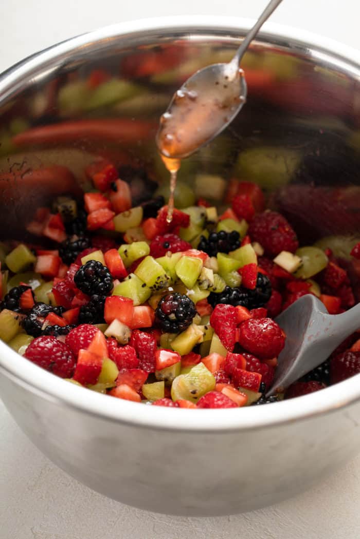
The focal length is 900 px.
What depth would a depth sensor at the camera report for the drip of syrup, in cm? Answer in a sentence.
The camera sees the drip of syrup at a depth of 41.7 centimetres.
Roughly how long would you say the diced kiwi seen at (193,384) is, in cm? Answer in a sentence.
Judging from the image, the diced kiwi seen at (193,384) is about 2.0 centimetres long.
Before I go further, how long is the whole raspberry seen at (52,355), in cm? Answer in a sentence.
Based on the photo, the length of the whole raspberry seen at (52,355) is estimated at 2.1 centimetres.
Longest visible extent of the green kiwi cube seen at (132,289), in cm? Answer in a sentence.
End to end, the green kiwi cube seen at (132,289) spans about 1.7 centimetres.
